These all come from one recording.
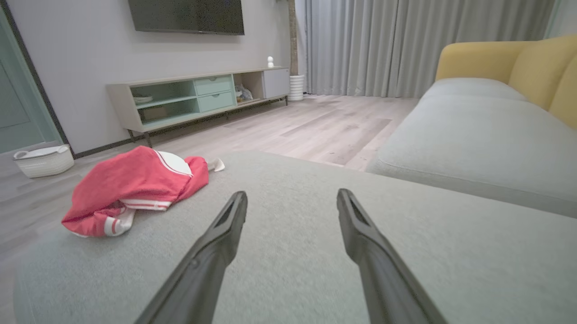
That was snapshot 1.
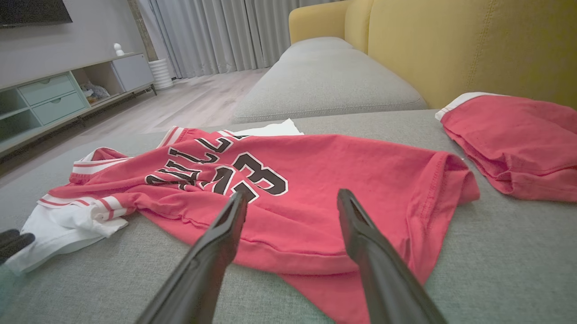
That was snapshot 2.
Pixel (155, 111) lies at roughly 2.1 meters from the camera.
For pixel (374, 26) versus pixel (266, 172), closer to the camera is pixel (266, 172).
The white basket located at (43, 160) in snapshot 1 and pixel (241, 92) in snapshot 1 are 1.8 meters apart.
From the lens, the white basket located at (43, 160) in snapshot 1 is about 1.4 meters away.
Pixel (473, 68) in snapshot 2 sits 0.5 meters from the camera.
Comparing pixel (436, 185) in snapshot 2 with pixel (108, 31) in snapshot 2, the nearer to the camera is pixel (436, 185) in snapshot 2.
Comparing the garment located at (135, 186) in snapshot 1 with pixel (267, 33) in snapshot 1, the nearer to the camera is the garment located at (135, 186) in snapshot 1.
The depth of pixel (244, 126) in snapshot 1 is 2.2 meters.
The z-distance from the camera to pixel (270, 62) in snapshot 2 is 3.5 meters.
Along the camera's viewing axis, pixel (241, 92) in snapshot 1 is 2.6 meters out.
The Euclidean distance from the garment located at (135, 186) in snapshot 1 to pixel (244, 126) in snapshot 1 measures 2.0 meters.
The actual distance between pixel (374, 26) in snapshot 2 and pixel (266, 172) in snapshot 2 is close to 1.3 meters.
